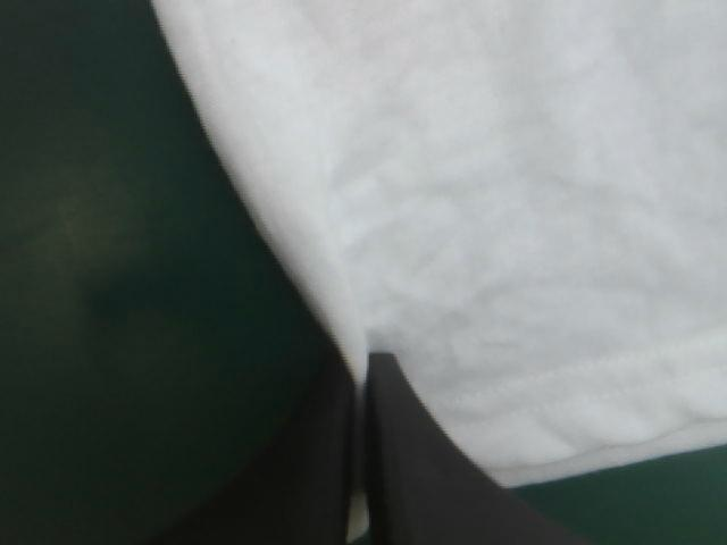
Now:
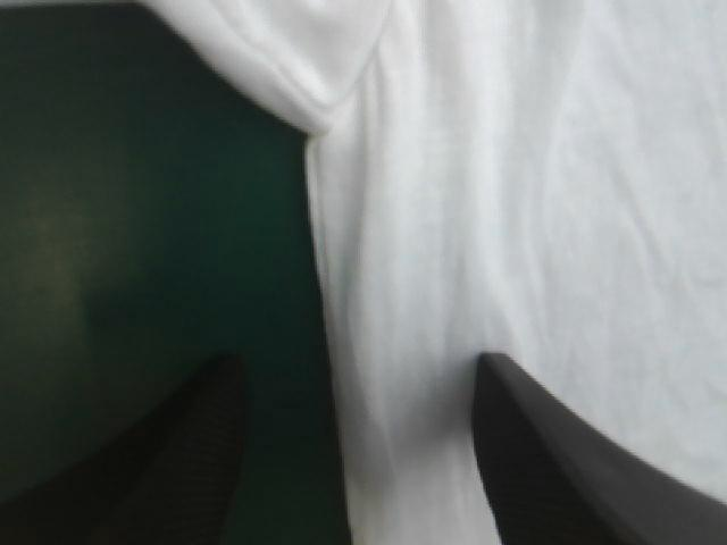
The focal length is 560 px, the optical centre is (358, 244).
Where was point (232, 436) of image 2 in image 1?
on the gripper
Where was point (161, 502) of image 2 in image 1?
on the gripper
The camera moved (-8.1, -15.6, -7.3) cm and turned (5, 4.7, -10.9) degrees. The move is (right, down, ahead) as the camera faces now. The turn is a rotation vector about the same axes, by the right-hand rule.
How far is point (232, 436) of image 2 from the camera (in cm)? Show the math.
In image 1: it moves with the camera, so can't triangulate
Depth by eye ~ 10.8 cm
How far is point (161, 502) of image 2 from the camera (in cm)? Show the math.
In image 1: it moves with the camera, so can't triangulate
Depth by eye ~ 7.3 cm
